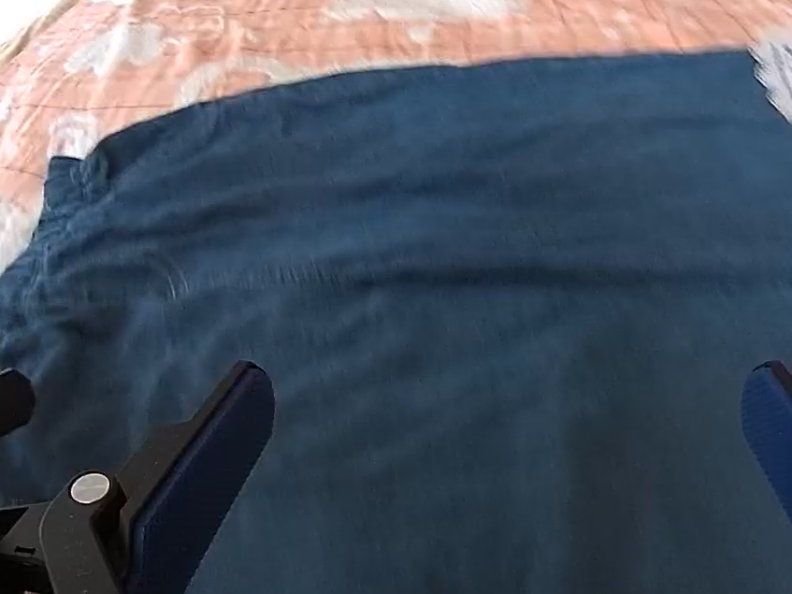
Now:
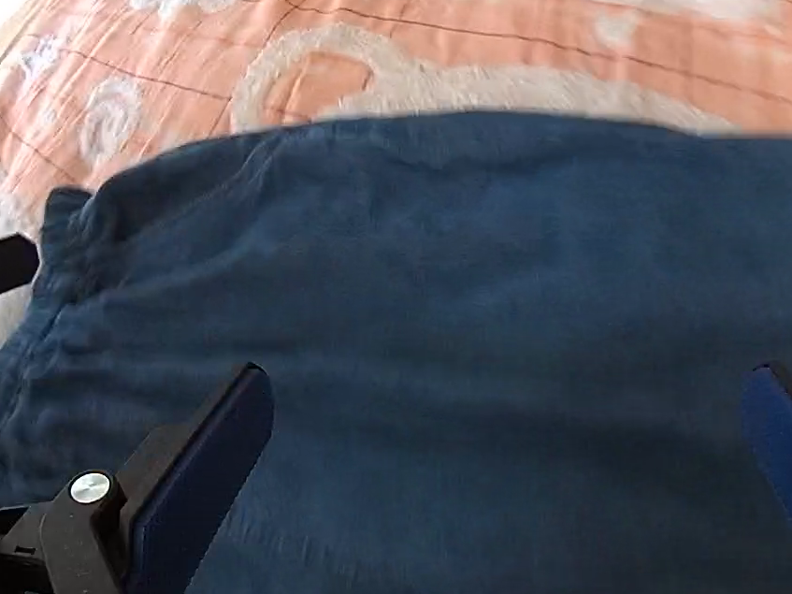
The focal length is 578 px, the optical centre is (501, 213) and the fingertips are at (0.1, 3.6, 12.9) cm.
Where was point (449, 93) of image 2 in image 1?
[321, 74]
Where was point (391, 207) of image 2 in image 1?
[294, 129]
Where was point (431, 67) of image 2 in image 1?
[307, 69]
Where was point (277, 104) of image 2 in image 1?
[209, 95]
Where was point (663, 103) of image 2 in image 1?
[450, 59]
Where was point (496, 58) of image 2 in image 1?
[348, 58]
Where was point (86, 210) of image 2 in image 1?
[84, 163]
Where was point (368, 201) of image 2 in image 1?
[280, 128]
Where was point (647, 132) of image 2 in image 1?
[439, 68]
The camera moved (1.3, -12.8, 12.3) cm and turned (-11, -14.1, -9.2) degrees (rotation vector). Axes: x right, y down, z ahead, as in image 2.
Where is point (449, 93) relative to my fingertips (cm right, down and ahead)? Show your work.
Same point in image 1: (321, 74)
Lens distortion: small
With the camera's turn undone = (321, 74) rotated by (11, 14.1, 9.2) degrees = (495, -59)
Disparity in y = -59 - 93 = -152 px
Pixels from centre = -59 - 213 = -272 px
Depth = (focal length × move down - pixels from centre × move ahead) / disparity = (578 × (-12.8) - (-272) × 12.3) / (-152) = (-7398.4 - (-3345.6)) / (-152) = -4052.8 / (-152) = 26.7 cm
Right of the camera = (x - centre x) × depth / focal length = (449 - 501) × 26.7 / 578 = -2.4 cm
Down from the camera = (y - centre y) × depth / focal length = (93 - 213) × 26.7 / 578 = -5.5 cm
Offset = (right, down, depth) - fingertips = (-2.4, -5.5, 26.7) - (0.1, 3.6, 12.9) = (-2.5, -9.1, 13.8) cm
If I closed now, would that point be between the fingertips? no
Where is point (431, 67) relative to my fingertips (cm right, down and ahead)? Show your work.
Same point in image 1: (307, 69)
Lens distortion: too large to triangulate
Depth by eye ≈ 27.0 cm
Right of the camera ≈ -3.4 cm
Down from the camera ≈ -7.0 cm
Offset = (right, down, depth) - fingertips = (-3.4, -7.0, 27.0) - (0.1, 3.6, 12.9) = (-3.5, -10.6, 14.1) cm
If I closed now, would that point be between the fingertips? no
